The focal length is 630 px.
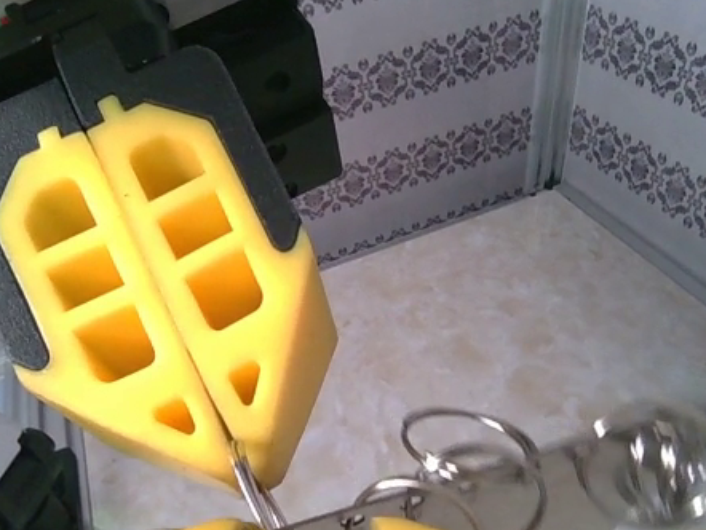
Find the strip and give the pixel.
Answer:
(577, 468)

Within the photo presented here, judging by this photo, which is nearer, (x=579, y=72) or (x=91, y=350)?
(x=91, y=350)

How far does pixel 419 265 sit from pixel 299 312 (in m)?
0.75

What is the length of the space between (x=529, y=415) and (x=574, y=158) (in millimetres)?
455

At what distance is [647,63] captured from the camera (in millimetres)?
771

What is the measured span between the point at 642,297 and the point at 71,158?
0.76 m

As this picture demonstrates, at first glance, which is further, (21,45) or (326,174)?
(326,174)

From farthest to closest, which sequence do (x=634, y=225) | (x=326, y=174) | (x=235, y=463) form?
(x=634, y=225)
(x=326, y=174)
(x=235, y=463)

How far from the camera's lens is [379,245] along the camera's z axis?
95.5cm

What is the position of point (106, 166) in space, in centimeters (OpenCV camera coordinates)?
(-4.1, -1.6, 10.2)

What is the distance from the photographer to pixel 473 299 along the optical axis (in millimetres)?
782

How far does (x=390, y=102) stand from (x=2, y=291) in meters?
0.78

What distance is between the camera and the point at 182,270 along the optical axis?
3.86 inches

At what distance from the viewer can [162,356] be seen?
0.311 ft

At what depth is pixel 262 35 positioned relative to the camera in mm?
141

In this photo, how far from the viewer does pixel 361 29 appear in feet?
2.51

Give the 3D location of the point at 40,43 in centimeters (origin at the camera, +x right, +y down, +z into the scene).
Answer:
(-5.6, -3.9, 11.0)

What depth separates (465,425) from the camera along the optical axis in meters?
0.64
